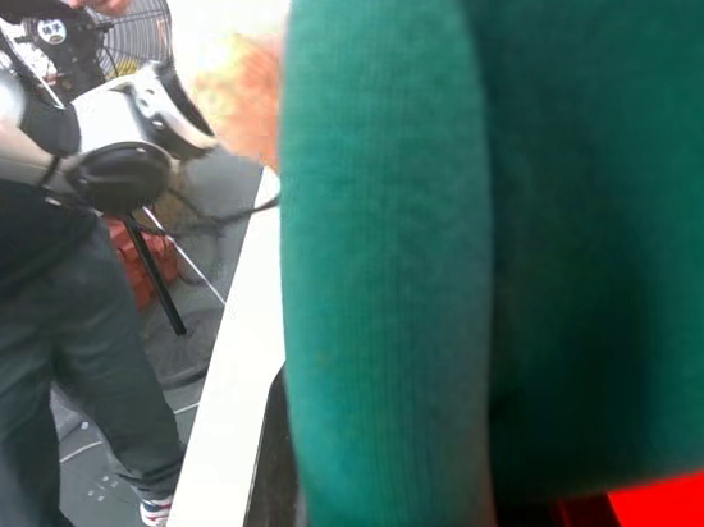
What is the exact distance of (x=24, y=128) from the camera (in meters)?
0.29

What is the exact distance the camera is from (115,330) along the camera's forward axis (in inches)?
29.45

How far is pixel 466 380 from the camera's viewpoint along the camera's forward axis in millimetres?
60

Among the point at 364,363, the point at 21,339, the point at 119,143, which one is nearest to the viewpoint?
the point at 364,363

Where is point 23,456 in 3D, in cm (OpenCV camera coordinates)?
(-43.6, 25.6, 66.8)

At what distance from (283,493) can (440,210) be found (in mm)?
41

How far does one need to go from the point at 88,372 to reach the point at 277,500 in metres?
0.79

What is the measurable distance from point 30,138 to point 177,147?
8.3 centimetres

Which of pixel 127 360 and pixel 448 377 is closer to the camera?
pixel 448 377

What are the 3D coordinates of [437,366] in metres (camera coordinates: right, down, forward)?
(0.010, 0.012, 0.058)

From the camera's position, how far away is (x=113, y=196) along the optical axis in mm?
327

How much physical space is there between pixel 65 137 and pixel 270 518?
31.2 cm

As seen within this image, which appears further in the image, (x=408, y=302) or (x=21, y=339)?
(x=21, y=339)

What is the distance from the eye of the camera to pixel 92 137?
0.31 metres

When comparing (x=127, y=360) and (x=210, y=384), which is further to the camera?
(x=127, y=360)

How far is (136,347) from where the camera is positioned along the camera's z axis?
0.80 meters

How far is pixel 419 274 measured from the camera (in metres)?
0.06

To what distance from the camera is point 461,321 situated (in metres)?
0.06

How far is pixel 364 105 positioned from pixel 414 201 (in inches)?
0.49

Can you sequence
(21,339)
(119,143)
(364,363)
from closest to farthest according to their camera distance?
1. (364,363)
2. (119,143)
3. (21,339)

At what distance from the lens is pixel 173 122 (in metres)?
0.32

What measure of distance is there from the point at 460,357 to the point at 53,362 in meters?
0.78

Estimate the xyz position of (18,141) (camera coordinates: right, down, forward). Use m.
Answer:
(-0.195, -0.071, 0.292)
